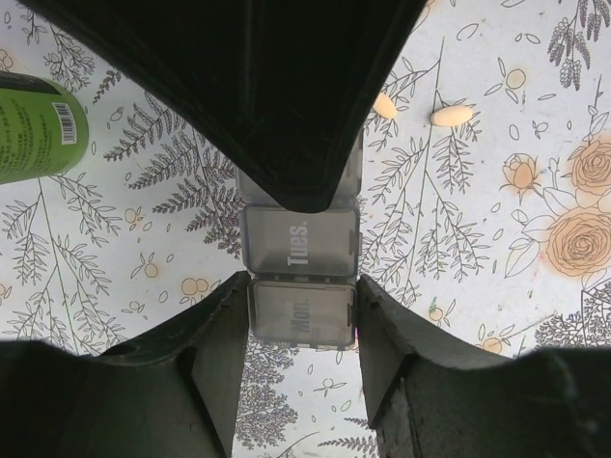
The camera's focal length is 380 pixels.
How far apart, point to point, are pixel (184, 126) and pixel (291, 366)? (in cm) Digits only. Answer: 15
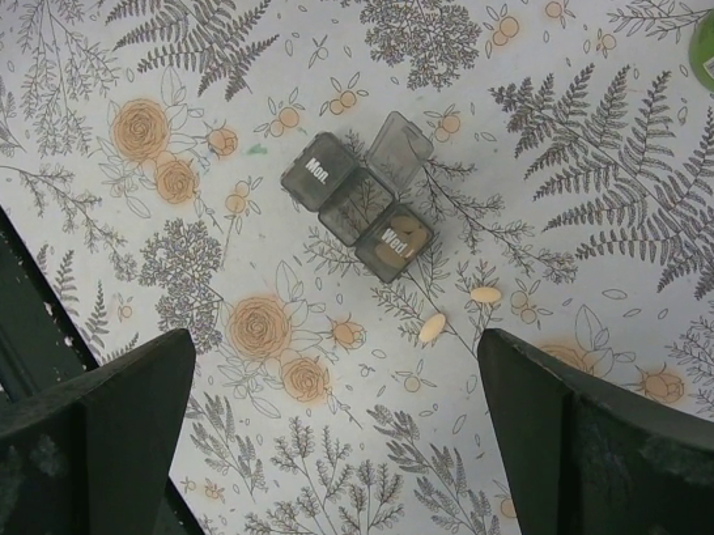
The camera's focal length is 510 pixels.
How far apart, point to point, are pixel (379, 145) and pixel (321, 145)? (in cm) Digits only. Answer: 4
